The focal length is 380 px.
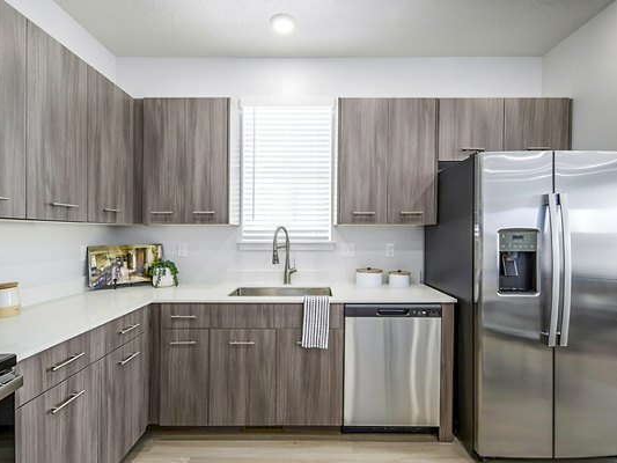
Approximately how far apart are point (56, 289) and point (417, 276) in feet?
8.38

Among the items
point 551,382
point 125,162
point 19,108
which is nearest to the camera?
point 19,108

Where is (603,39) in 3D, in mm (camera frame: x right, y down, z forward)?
(1866, -1211, 2437)

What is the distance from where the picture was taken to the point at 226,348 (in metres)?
2.41

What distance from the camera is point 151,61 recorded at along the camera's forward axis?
10.1ft

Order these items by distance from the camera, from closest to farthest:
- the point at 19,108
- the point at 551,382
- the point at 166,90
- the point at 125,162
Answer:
1. the point at 19,108
2. the point at 551,382
3. the point at 125,162
4. the point at 166,90

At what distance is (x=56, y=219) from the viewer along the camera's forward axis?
188 cm

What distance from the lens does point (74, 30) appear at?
2.55 meters

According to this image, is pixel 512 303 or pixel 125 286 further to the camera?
pixel 125 286

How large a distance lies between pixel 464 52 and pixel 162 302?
287 centimetres

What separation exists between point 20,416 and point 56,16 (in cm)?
231

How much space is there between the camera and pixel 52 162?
72.9 inches

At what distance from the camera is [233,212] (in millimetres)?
2992

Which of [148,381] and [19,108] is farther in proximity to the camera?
[148,381]

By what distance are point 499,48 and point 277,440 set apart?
10.6 ft

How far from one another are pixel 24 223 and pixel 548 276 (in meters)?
2.91

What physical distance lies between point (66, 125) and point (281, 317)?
1599mm

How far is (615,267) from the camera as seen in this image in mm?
2119

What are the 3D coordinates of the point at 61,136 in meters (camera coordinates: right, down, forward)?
(-1.25, -0.48, 1.93)

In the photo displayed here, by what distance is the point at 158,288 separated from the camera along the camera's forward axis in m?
2.79

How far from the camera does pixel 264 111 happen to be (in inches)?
121

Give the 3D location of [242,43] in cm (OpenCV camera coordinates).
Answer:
(-49, -139, 282)
